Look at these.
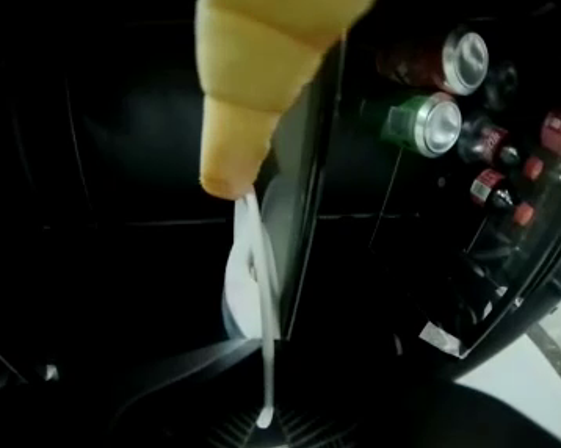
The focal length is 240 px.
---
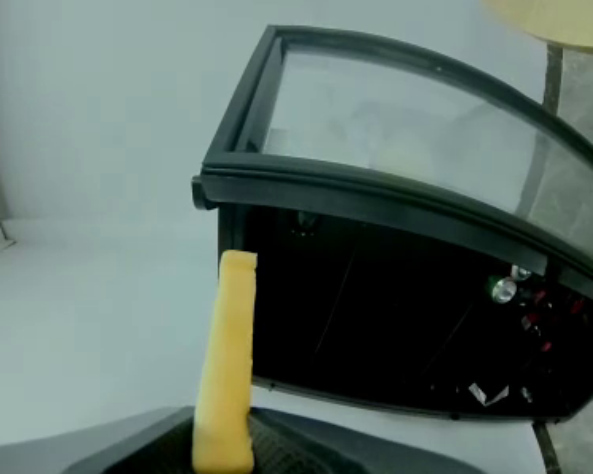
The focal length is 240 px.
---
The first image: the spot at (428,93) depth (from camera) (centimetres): 19.1
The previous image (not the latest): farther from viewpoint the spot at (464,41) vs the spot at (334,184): spot at (334,184)
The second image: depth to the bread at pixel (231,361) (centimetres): 9.7
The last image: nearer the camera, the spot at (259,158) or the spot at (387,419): spot at (259,158)
